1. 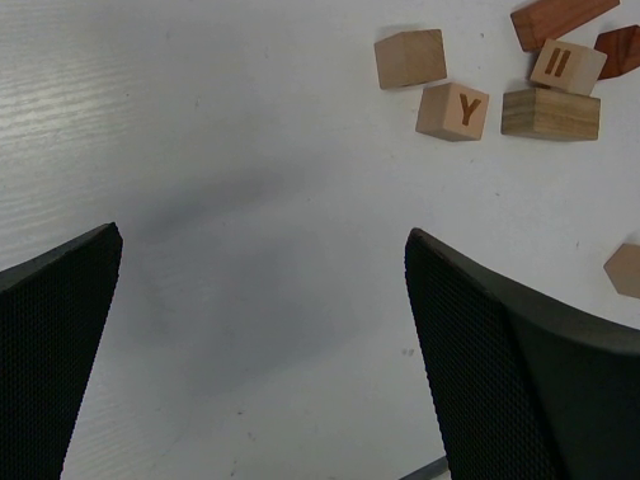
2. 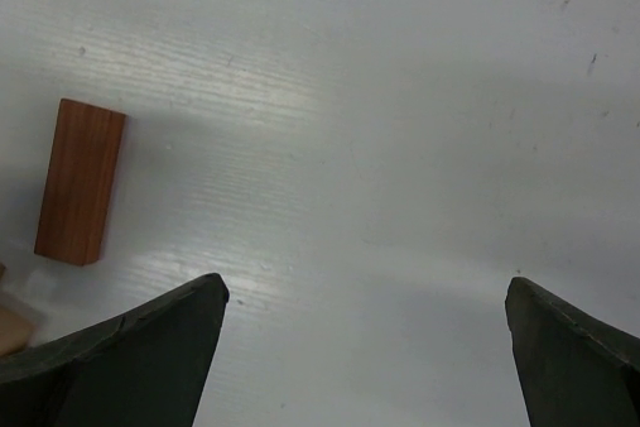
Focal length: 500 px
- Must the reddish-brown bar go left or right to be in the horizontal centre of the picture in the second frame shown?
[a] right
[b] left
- [a] right
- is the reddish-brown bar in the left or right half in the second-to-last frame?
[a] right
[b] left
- [a] right
